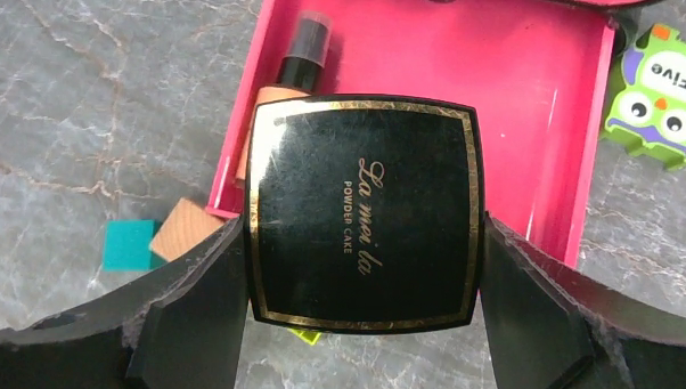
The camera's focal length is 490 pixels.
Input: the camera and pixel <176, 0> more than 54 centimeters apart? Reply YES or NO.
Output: NO.
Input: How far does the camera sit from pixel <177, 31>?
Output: 29.8 centimeters.
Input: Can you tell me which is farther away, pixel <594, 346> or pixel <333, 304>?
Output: Pixel <333, 304>.
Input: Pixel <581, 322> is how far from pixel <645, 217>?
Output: 21.9 centimeters.
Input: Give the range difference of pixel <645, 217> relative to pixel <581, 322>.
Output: 18.0 centimeters.
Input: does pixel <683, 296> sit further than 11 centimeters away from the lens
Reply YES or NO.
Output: YES.
